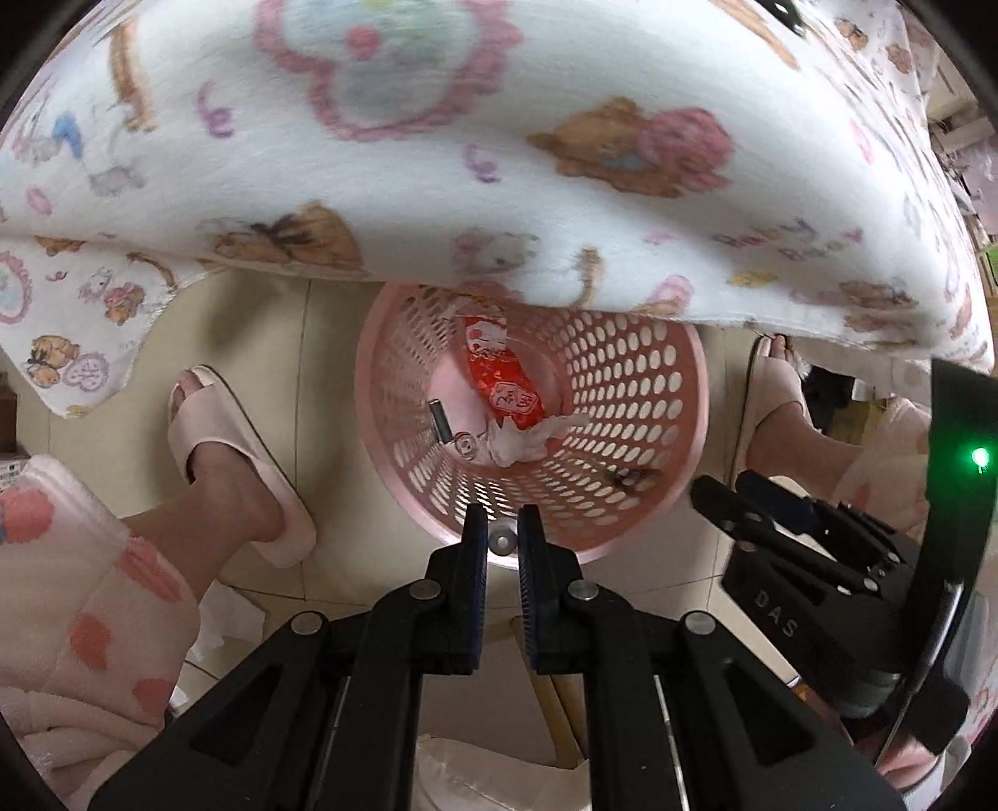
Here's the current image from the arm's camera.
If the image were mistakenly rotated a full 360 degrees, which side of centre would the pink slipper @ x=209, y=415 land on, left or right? left
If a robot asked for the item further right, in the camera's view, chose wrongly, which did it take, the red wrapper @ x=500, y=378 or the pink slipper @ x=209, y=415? the pink slipper
